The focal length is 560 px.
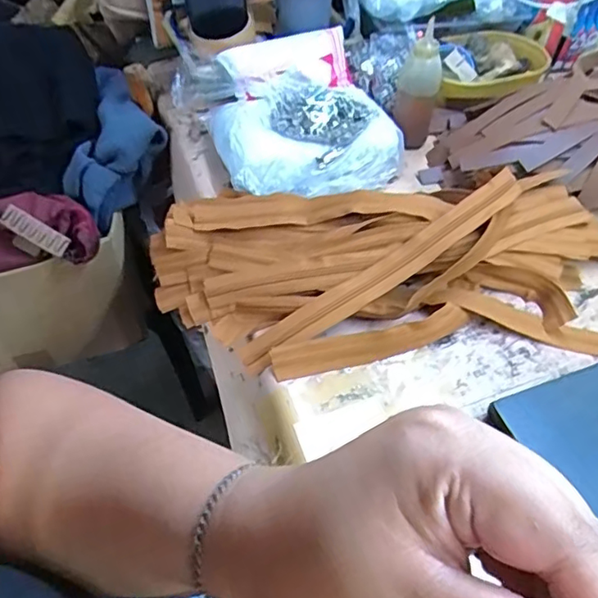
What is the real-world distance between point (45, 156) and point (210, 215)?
326 mm

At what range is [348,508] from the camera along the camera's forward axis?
6.48 inches

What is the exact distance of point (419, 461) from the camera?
0.535 feet

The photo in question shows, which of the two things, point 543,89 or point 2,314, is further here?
point 2,314

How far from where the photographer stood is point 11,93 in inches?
29.14

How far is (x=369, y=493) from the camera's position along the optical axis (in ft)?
0.540

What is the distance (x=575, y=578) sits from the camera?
145mm

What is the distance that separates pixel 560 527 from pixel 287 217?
445 millimetres

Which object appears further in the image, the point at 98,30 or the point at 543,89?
the point at 98,30

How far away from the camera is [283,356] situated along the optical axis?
1.631 ft

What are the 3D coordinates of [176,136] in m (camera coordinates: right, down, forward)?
(-0.157, -0.209, 0.725)

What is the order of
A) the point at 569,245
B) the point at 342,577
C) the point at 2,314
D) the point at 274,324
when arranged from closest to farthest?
the point at 342,577 → the point at 274,324 → the point at 569,245 → the point at 2,314

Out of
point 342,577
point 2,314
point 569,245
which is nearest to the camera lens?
point 342,577

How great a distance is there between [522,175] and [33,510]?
57.4 cm

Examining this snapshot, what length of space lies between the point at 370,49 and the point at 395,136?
167 mm

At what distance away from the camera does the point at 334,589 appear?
6.29 inches

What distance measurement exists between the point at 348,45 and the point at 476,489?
0.750 meters

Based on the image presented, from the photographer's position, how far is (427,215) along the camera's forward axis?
0.547m

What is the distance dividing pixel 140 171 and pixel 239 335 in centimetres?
34.0

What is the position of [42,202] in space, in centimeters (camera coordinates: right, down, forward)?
(-33.8, -12.7, 74.3)

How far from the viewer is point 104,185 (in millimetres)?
729

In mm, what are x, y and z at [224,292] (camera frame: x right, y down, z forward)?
(-71, -6, 532)

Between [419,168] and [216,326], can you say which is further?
[419,168]
